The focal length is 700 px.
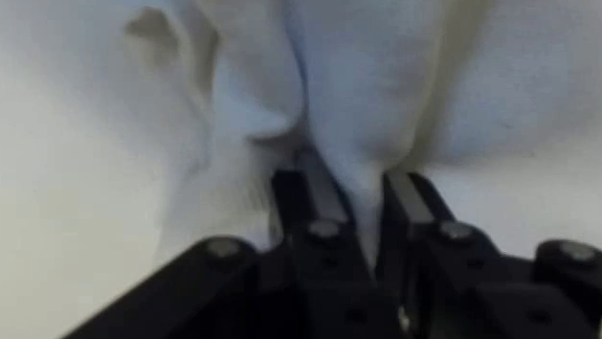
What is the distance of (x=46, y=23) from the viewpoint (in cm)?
16.6

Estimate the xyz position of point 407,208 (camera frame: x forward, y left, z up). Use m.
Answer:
(0.146, -0.021, -0.008)

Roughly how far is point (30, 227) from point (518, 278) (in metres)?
0.134

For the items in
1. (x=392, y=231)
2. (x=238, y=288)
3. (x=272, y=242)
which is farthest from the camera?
(x=272, y=242)

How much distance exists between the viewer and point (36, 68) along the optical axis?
171mm

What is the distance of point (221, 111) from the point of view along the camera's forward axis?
0.173 meters

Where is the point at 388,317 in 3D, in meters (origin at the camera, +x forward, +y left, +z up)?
(0.101, -0.012, -0.020)

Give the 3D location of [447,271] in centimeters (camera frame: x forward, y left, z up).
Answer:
(12.4, -2.4, -1.7)

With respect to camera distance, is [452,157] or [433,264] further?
[452,157]

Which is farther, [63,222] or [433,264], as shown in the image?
[63,222]

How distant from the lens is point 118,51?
6.78 inches

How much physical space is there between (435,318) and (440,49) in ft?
0.208

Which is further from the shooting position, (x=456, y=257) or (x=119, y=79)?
(x=119, y=79)

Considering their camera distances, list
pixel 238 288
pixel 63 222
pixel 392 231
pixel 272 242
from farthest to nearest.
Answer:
pixel 63 222, pixel 272 242, pixel 392 231, pixel 238 288

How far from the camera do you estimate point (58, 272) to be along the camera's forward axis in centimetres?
20.5

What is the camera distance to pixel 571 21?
16.9 cm

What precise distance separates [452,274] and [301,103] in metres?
0.062

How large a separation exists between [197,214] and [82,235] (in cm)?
3.7

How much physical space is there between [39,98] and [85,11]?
2.7 centimetres

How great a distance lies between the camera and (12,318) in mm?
212

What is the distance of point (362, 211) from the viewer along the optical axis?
0.163 metres

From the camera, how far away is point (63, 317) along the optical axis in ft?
0.705

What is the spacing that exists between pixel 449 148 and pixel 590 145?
0.117 ft
